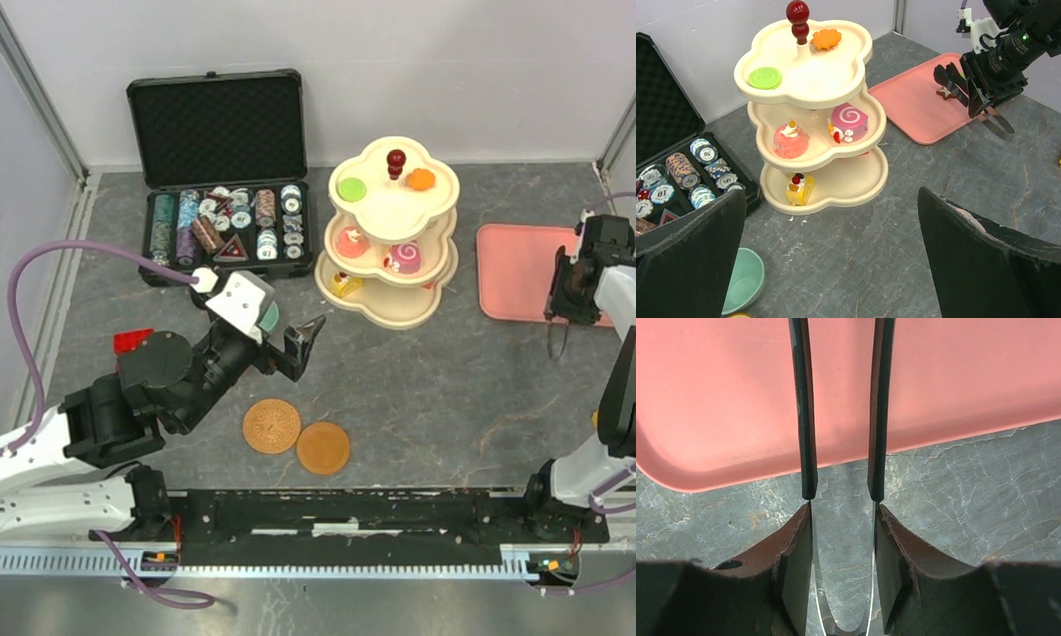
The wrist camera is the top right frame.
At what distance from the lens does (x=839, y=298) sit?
44.5cm

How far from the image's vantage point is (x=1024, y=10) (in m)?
0.43

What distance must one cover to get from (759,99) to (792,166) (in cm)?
11.3

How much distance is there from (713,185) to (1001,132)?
0.52 metres

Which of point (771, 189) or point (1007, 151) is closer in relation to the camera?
point (771, 189)

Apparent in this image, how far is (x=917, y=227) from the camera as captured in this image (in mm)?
514

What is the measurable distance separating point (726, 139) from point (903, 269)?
46.4 centimetres

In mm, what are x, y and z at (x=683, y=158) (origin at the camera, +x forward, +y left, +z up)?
(547, 311, 1)

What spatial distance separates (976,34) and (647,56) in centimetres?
59.8

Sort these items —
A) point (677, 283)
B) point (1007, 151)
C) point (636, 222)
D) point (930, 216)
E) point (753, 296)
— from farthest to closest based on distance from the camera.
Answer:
point (1007, 151) → point (636, 222) → point (753, 296) → point (930, 216) → point (677, 283)

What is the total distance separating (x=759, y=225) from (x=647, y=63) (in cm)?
36.5

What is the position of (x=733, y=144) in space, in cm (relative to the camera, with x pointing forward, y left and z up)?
(65.3, 25.6, 3.2)

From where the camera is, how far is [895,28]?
95.1 centimetres

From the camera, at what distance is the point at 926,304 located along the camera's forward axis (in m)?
0.44

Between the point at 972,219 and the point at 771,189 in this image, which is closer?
the point at 972,219

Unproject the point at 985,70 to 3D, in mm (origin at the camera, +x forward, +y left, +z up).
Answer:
(519, -233, 151)

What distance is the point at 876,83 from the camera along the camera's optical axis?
0.77 meters

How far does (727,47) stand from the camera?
660 mm

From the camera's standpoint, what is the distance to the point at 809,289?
455mm

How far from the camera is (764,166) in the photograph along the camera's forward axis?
58.9 cm

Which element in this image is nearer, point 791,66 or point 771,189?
point 791,66

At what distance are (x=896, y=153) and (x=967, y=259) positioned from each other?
0.53m

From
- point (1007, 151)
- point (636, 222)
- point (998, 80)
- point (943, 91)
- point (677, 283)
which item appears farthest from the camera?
point (943, 91)
